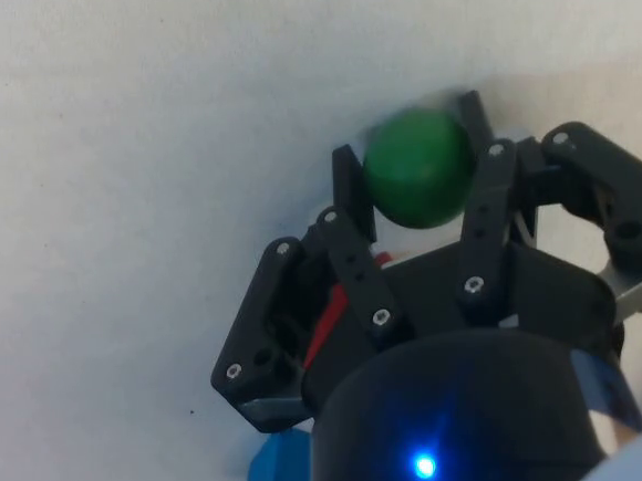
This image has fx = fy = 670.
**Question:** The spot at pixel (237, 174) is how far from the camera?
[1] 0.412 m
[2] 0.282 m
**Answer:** 2

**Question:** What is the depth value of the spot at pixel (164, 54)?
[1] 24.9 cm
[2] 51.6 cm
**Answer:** 1

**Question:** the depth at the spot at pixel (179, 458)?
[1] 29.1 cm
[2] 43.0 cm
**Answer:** 2

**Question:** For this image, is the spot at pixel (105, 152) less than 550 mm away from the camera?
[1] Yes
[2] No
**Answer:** 1

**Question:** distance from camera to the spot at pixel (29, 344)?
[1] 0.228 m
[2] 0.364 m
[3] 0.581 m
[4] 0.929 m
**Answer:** 2

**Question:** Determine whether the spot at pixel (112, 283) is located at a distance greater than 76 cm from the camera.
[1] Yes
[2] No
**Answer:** 2

